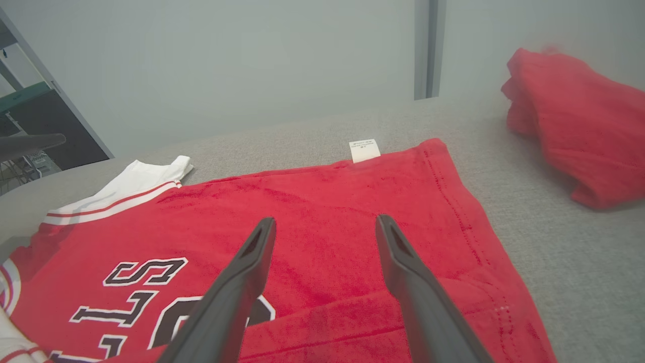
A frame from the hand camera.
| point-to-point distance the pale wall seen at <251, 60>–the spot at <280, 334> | 656 mm |
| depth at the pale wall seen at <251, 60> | 612 mm |
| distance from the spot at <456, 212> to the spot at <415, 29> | 563 mm |
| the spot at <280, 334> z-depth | 132 mm |
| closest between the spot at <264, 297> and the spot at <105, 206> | The spot at <264, 297> |
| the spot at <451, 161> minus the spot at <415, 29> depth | -350 mm |
